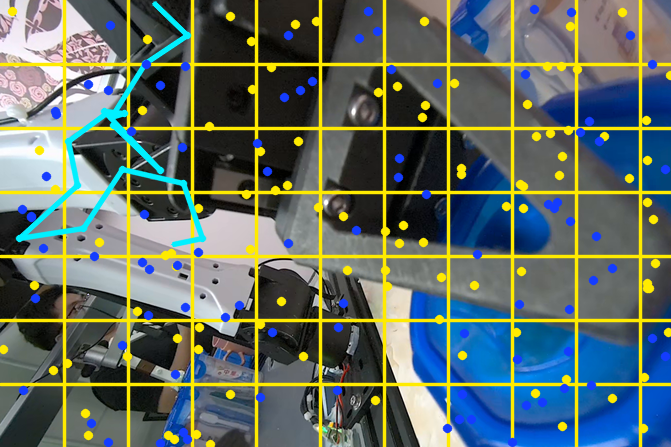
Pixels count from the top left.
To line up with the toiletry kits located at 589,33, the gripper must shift right.
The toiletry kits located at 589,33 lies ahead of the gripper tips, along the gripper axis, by 17 centimetres.
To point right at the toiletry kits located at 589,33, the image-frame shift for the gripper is up.
